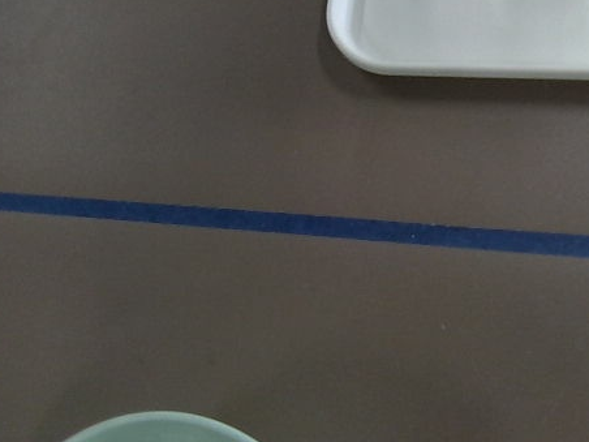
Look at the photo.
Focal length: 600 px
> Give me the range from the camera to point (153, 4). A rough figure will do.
34 cm
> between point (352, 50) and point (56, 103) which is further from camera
Point (56, 103)
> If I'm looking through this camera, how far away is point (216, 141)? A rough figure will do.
30 cm
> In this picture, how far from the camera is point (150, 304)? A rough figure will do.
29 cm
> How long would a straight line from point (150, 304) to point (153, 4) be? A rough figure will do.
16 cm
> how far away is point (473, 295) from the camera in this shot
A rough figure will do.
25 cm
